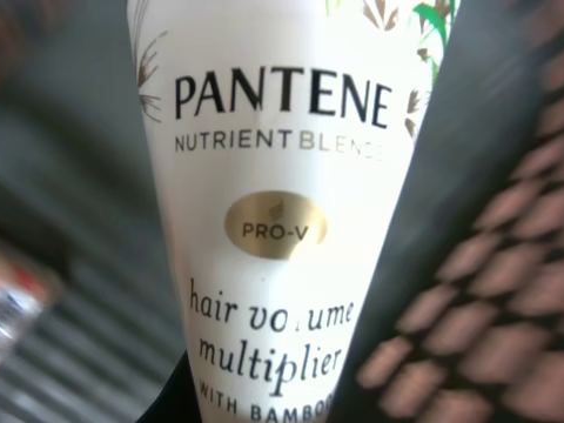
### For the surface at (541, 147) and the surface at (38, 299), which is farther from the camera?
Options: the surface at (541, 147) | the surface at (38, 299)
the surface at (541, 147)

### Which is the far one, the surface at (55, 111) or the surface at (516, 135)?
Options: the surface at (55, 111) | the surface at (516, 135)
the surface at (516, 135)

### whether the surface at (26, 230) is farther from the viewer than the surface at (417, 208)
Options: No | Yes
No

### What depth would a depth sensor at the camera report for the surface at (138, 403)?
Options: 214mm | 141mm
214mm

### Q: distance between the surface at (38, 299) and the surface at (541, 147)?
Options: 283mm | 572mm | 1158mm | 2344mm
283mm

